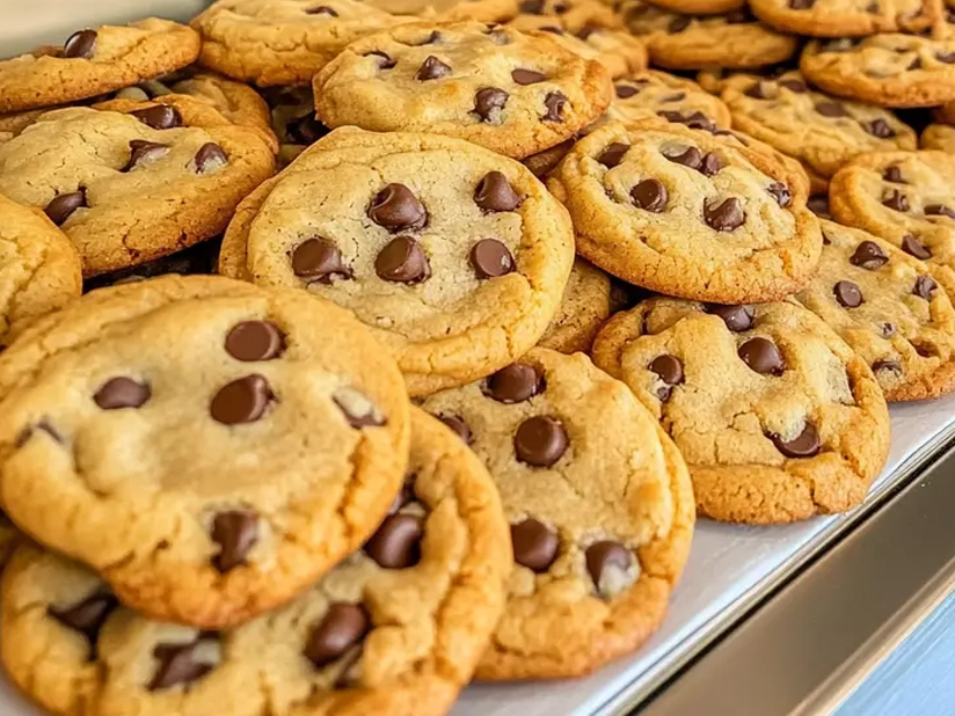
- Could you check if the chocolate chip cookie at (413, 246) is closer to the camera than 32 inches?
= yes
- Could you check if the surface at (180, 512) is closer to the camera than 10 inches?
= no
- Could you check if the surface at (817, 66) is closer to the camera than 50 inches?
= yes
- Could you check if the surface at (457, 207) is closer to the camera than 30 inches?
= yes
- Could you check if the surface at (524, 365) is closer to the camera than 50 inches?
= yes
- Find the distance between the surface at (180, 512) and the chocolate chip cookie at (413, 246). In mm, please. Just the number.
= 91
